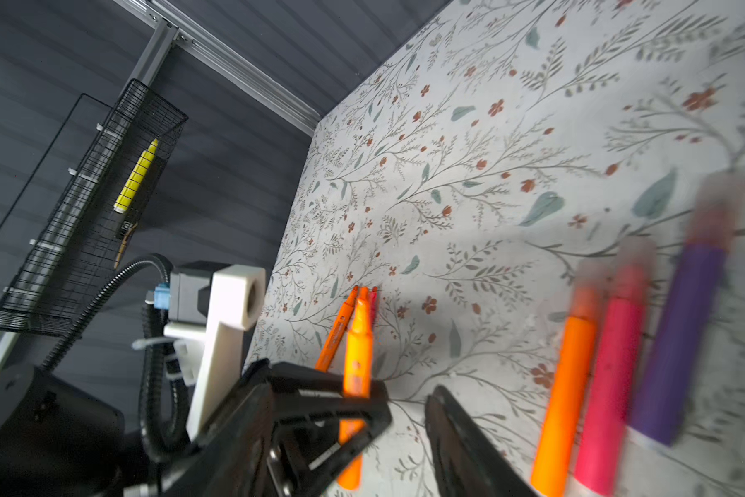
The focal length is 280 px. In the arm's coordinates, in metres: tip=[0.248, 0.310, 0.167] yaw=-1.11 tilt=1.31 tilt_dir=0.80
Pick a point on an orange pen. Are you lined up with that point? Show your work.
Orange pen: at (551, 466)
Where the gripper would land if lowered vertically: (541, 434)
Gap right in the image ≈ 0.005 m
Gap up in the image ≈ -0.016 m
Image right, in the arm's axes = (cos(yaw), sin(yaw)) = (cos(-1.11), sin(-1.11)) = (0.445, -0.896)
Image up, in the arm's axes = (-sin(yaw), cos(yaw)) = (0.896, 0.445)
Move = gap right × image right + gap up × image up = 0.005 × (0.445, -0.896) + (-0.016) × (0.896, 0.445) = (-0.012, -0.012) m
Target = tip + move = (0.248, 0.310) + (-0.012, -0.012) = (0.236, 0.298) m
Distance to move = √((-0.012)² + (-0.012)²) = 0.017 m
Lined up (within 0.02 m)? 0.017 < 0.02, so yes
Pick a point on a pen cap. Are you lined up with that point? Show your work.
Pen cap: at (634, 263)
Where the gripper would land if lowered vertically: (541, 434)
Gap right in the image ≈ 0.084 m
Gap up in the image ≈ 0.069 m
Image right, in the arm's axes = (cos(yaw), sin(yaw)) = (cos(-1.11), sin(-1.11)) = (0.445, -0.896)
Image up, in the arm's axes = (-sin(yaw), cos(yaw)) = (0.896, 0.445)
Move = gap right × image right + gap up × image up = 0.084 × (0.445, -0.896) + 0.069 × (0.896, 0.445) = (0.099, -0.045) m
Target = tip + move = (0.248, 0.310) + (0.099, -0.045) = (0.347, 0.265) m
Distance to move = √(0.099² + (-0.045)²) = 0.109 m
Lined up (within 0.02 m)? 0.109 ≥ 0.02, so no
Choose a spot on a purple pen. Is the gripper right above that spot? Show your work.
Purple pen: at (656, 413)
Where the gripper would land if lowered vertically: (541, 434)
Gap right in the image ≈ 0.058 m
Gap up in the image ≈ 0.002 m
Image right, in the arm's axes = (cos(yaw), sin(yaw)) = (cos(-1.11), sin(-1.11)) = (0.445, -0.896)
Image up, in the arm's axes = (-sin(yaw), cos(yaw)) = (0.896, 0.445)
Move = gap right × image right + gap up × image up = 0.058 × (0.445, -0.896) + 0.002 × (0.896, 0.445) = (0.028, -0.051) m
Target = tip + move = (0.248, 0.310) + (0.028, -0.051) = (0.276, 0.259) m
Distance to move = √(0.028² + (-0.051)²) = 0.058 m
Lined up (within 0.02 m)? 0.058 ≥ 0.02, so no
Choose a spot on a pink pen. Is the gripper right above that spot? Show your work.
Pink pen: at (623, 325)
Where the gripper would land if lowered vertically: (541, 434)
Gap right in the image ≈ 0.065 m
Gap up in the image ≈ 0.040 m
Image right, in the arm's axes = (cos(yaw), sin(yaw)) = (cos(-1.11), sin(-1.11)) = (0.445, -0.896)
Image up, in the arm's axes = (-sin(yaw), cos(yaw)) = (0.896, 0.445)
Move = gap right × image right + gap up × image up = 0.065 × (0.445, -0.896) + 0.040 × (0.896, 0.445) = (0.065, -0.040) m
Target = tip + move = (0.248, 0.310) + (0.065, -0.040) = (0.313, 0.270) m
Distance to move = √(0.065² + (-0.040)²) = 0.076 m
Lined up (within 0.02 m)? 0.076 ≥ 0.02, so no
